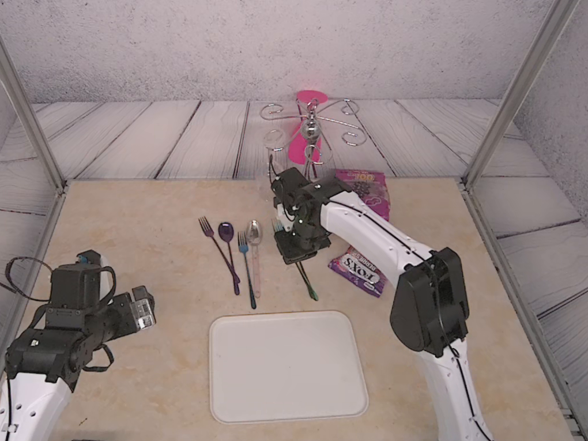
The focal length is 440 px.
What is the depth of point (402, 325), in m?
0.603
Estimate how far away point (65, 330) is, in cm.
56.0
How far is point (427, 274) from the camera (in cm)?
56.5
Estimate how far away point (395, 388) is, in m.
0.860
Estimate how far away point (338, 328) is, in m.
0.934
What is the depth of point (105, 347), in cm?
66.9
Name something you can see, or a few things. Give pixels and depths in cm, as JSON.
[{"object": "silver spoon pink handle", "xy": [253, 232], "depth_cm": 109.3}, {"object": "blue fork", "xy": [242, 237], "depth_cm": 110.0}, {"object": "purple fork", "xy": [204, 224], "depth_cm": 112.9}, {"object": "purple spoon dark handle", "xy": [226, 230], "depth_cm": 110.9}]
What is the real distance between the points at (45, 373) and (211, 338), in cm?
46.6
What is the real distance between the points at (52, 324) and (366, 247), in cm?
44.8
